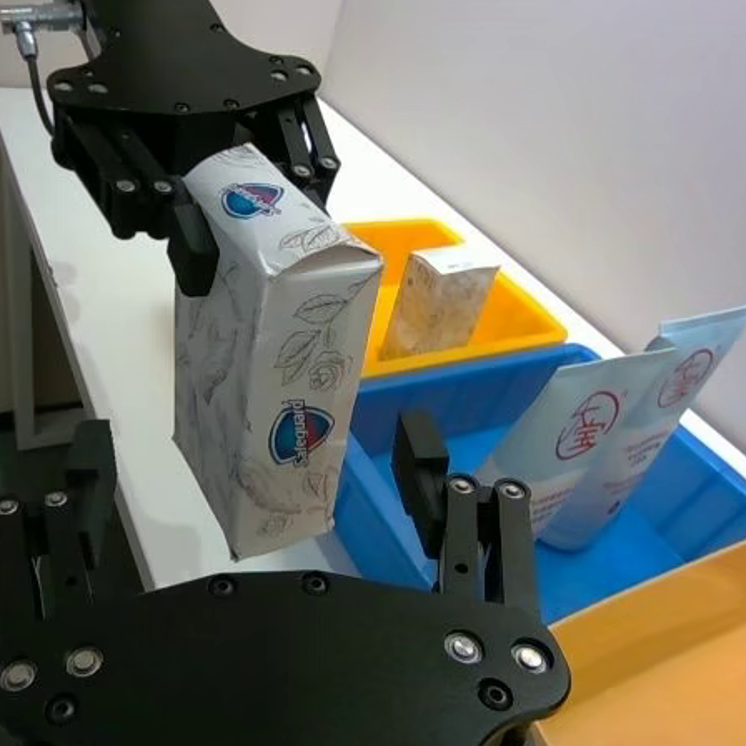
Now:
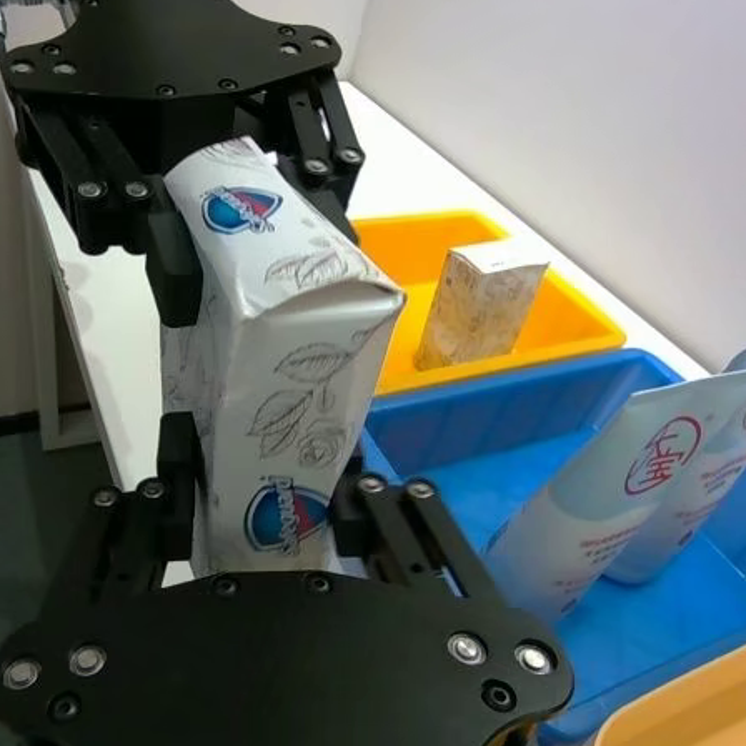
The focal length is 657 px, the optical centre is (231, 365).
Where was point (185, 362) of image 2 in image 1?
[194, 330]
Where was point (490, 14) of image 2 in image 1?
[451, 38]
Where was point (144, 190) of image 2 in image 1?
[168, 187]
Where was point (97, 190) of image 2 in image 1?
[131, 186]
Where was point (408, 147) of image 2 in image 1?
[376, 160]
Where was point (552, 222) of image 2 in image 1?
[506, 232]
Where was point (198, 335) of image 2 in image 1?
[211, 304]
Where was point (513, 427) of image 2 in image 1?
[467, 413]
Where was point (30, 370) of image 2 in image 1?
[7, 370]
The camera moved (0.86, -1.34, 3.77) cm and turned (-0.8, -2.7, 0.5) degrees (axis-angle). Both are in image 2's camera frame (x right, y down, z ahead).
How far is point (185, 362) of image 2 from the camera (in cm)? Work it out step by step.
Match in image 1: (194, 330)
Lens distortion: small
With the camera's turn undone = (194, 330) rotated by (0.8, 2.7, -0.5) degrees = (225, 321)
Shift in y = 321 - 362 = -41 px
Pixels from centre = 321 - 365 = -44 px
Depth = (focal length * move down - pixels from centre * move ahead) / shift = (657 * (-1.34) - (-44) * 3.77) / (-41) = (-880.38 - (-165.88)) / (-41) = -714.5 / (-41) = 17.4 cm
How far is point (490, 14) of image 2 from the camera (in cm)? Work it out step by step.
Match in image 1: (451, 38)
Lens distortion: small
With the camera's turn undone = (451, 38) rotated by (0.8, 2.7, -0.5) degrees = (485, 19)
Shift in x = 485 - 490 = -5 px, too small to triangulate
Depth by eye: about 68.9 cm
